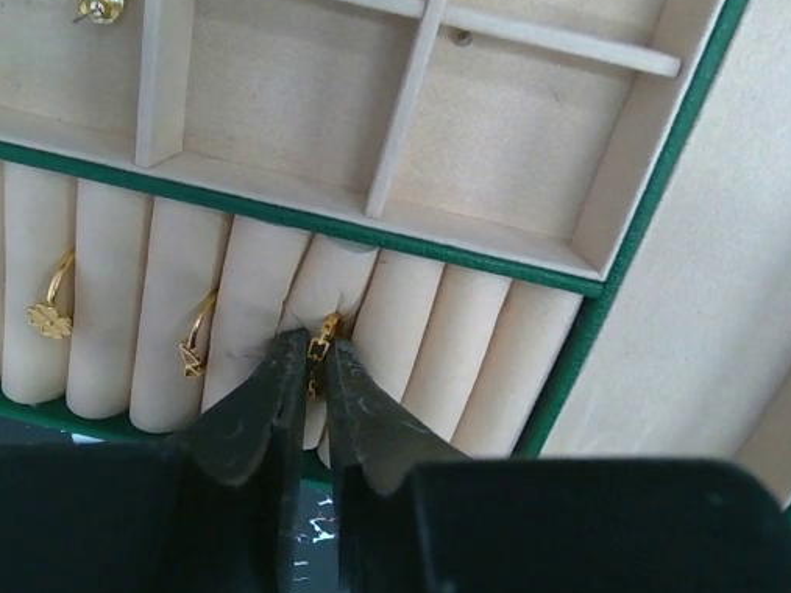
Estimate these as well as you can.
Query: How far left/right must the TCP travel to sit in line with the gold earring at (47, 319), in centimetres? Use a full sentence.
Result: The TCP must translate sideways to align with the gold earring at (47, 319), by 6.1cm to the left.
